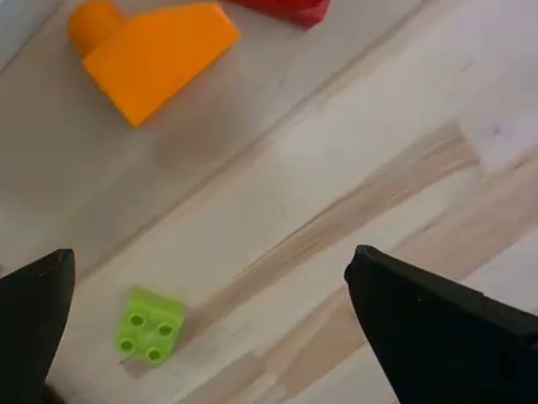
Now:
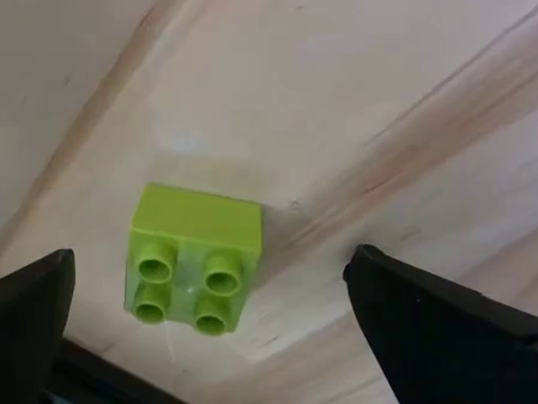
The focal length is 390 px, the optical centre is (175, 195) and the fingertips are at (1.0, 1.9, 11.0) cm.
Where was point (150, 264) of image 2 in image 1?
[135, 318]
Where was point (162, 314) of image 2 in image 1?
[132, 347]
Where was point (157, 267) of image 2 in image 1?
[138, 320]
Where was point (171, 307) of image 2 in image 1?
[138, 344]
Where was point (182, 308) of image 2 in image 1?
[143, 345]
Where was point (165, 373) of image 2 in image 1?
out of view
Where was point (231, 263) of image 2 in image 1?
[171, 321]
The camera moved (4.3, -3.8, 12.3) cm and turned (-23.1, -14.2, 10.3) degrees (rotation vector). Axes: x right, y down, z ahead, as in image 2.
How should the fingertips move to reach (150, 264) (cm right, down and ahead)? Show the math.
Same point in image 1: (135, 318)
Lens distortion: small
With the camera's turn undone = (135, 318) rotated by (23.1, 14.2, -10.3) degrees = (241, 153)
Shift in y = 153 - 264 = -111 px
Pixels from centre = 153 - 195 = -42 px
Depth = (focal length * move down - pixels from centre * move ahead) / shift = (390 * (-3.8) - (-42) * 12.3) / (-111) = (-1482 - (-516.6)) / (-111) = -965.4 / (-111) = 8.7 cm
Right of the camera = (x - centre x) * depth / focal length = (150 - 175) * 8.7 / 390 = -0.6 cm
Down from the camera = (y - centre y) * depth / focal length = (264 - 195) * 8.7 / 390 = 1.5 cm
From the fingertips = (right, down, depth) - fingertips = (-0.6, 1.5, 8.7) - (1.0, 1.9, 11.0) = (-1.6, -0.4, -2.3) cm
Between the fingers? maybe
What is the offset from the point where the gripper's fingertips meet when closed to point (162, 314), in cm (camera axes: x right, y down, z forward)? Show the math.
Same point in image 1: (132, 347)
Lens distortion: small
With the camera's turn undone = (132, 347) rotated by (23.1, 14.2, -10.3) degrees = (242, 180)
Shift in y = 180 - 314 = -134 px
Pixels from centre = 180 - 195 = -15 px
Depth = (focal length * move down - pixels from centre * move ahead) / shift = (390 * (-3.8) - (-15) * 12.3) / (-134) = (-1482 - (-184.5)) / (-134) = -1297.5 / (-134) = 9.7 cm
Right of the camera = (x - centre x) * depth / focal length = (162 - 175) * 9.7 / 390 = -0.3 cm
Down from the camera = (y - centre y) * depth / focal length = (314 - 195) * 9.7 / 390 = 3.0 cm
From the fingertips = (right, down, depth) - fingertips = (-0.3, 3.0, 9.7) - (1.0, 1.9, 11.0) = (-1.3, 1.1, -1.3) cm
Between the fingers? yes
